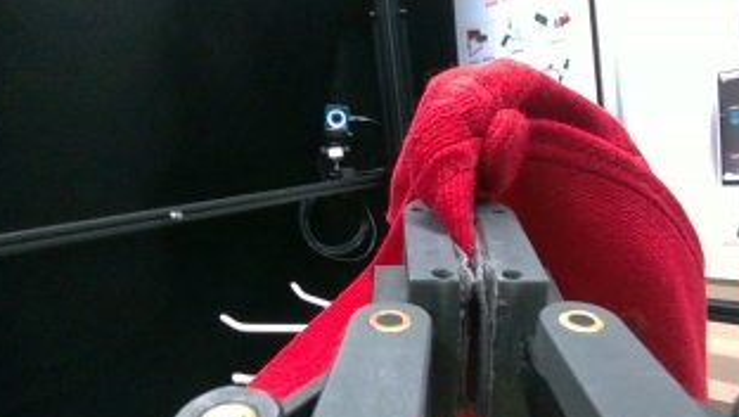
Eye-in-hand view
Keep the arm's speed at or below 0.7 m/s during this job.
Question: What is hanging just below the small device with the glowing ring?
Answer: A coiled black cable.

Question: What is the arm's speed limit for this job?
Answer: The arm's speed limit is 0.7 m/s.

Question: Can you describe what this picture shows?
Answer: A grey gripper is pinching a bunched red cloth, with a dark panel, white hooks and a small device with a glowing blue-white ring in the background.

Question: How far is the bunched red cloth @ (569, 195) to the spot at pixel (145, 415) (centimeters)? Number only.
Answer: 135

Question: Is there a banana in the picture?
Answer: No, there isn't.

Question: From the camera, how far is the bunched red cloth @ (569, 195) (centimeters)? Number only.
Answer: 14

